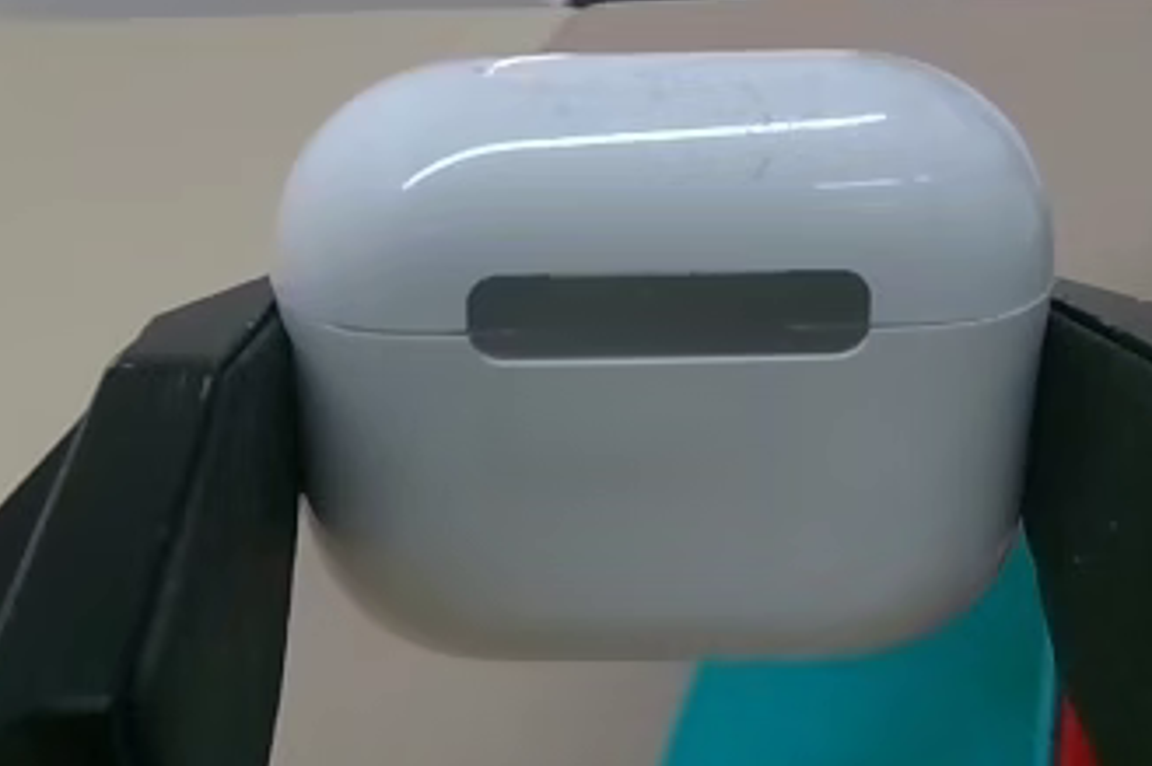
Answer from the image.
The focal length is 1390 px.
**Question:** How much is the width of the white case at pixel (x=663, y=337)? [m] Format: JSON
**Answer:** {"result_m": 0.045}

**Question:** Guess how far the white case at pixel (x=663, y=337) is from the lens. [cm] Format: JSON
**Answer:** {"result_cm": 8.6}

